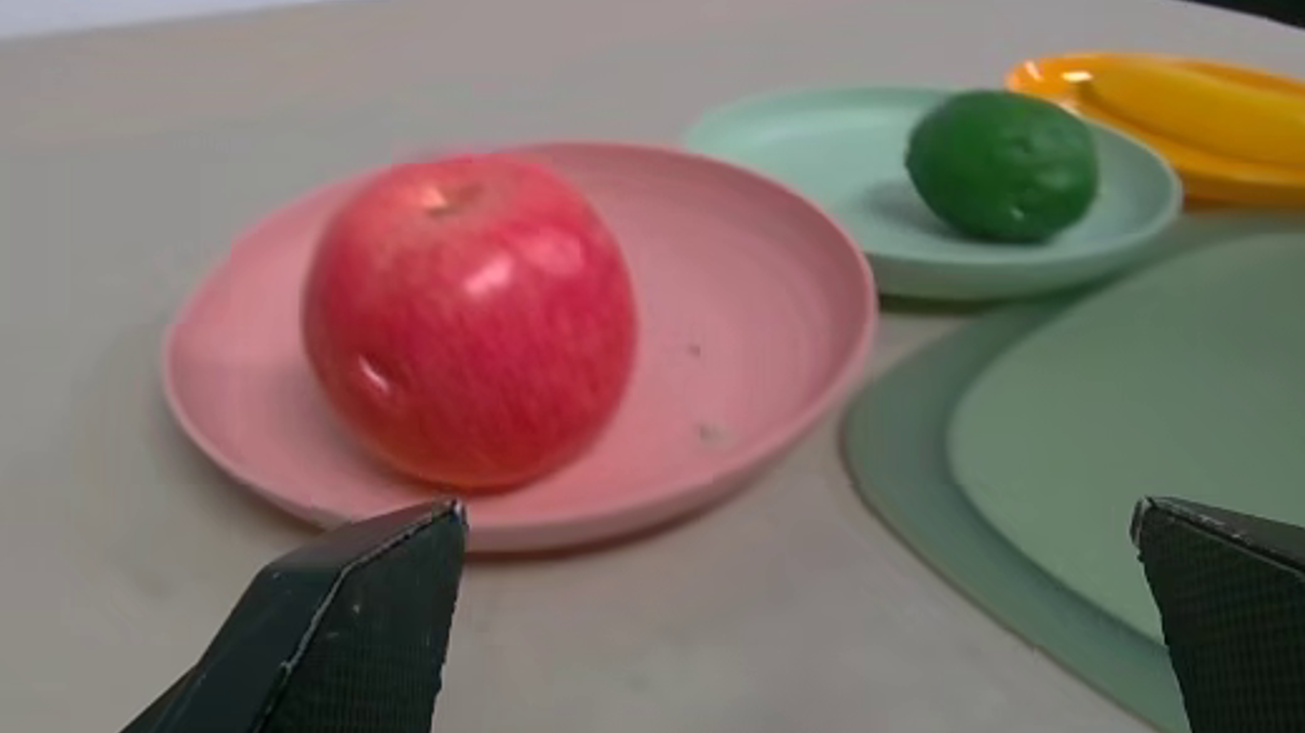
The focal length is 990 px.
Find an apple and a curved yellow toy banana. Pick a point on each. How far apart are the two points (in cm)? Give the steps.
Apple: pixel (470, 325), depth: about 21.1 cm
Curved yellow toy banana: pixel (1223, 116), depth: about 47.6 cm
Difference across the image: about 33.0 cm
Depth difference = 47.6 - 21.1 = 26.5 cm
Distance = sqrt(difference across the image^2 + depth difference^2) = sqrt(33.0^2 + 26.5^2) = 42.3 cm
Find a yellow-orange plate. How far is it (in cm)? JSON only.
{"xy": [1218, 179], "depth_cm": 41.1}
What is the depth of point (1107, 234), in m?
0.366
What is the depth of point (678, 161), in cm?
34.3
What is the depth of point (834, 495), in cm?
25.0
